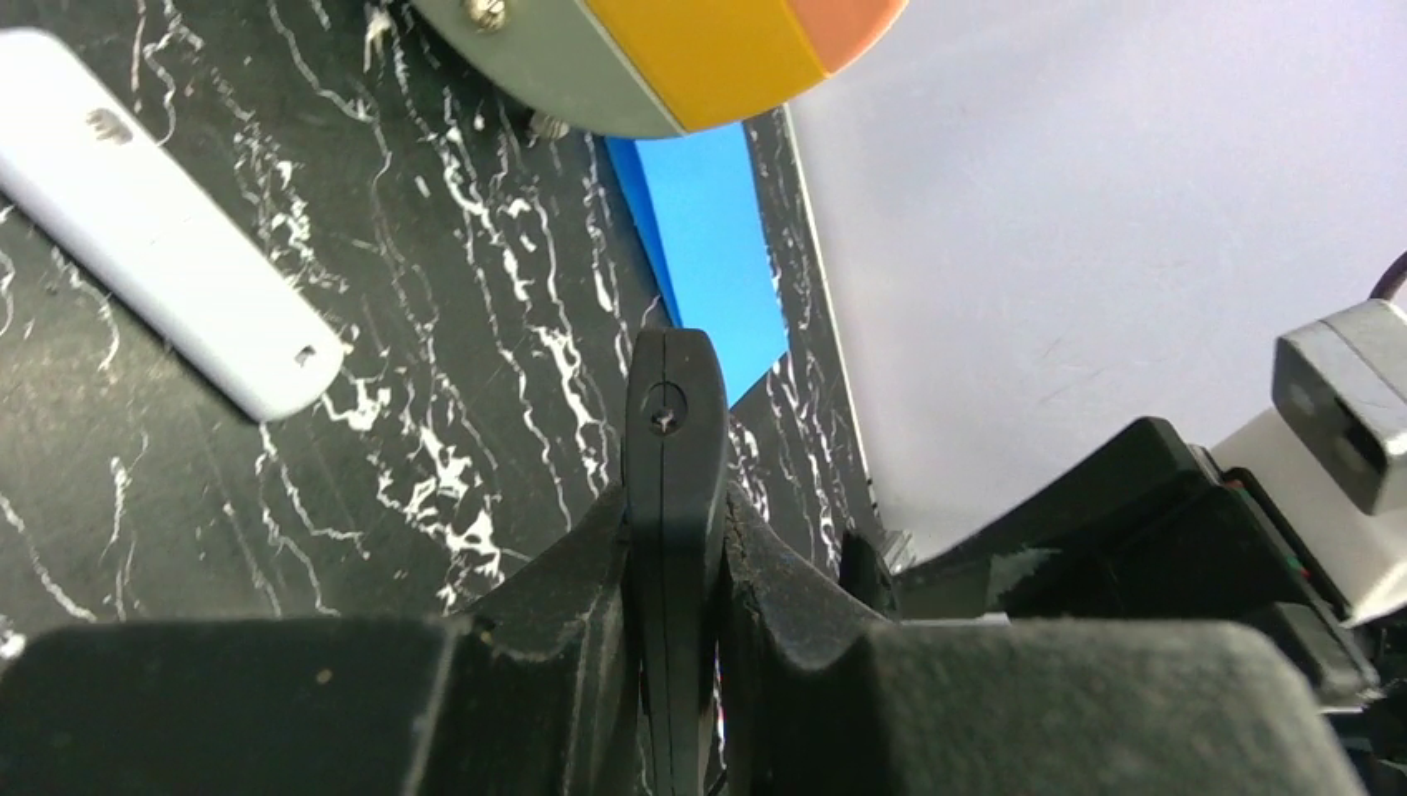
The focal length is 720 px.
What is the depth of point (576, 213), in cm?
44.1
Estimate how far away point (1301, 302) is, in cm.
59.0
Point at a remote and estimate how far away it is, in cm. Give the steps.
Position in the image: (95, 181)
Endpoints: (94, 274), (193, 182)
Span in the image = √((193 − 94)² + (274 − 182)²) = 135 px
Actual span ≈ 4.4 cm
Distance from the camera = focal length × actual span ÷ span in the image = 720 × 4.4 ÷ 135 = 23.5 cm
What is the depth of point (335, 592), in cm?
29.2
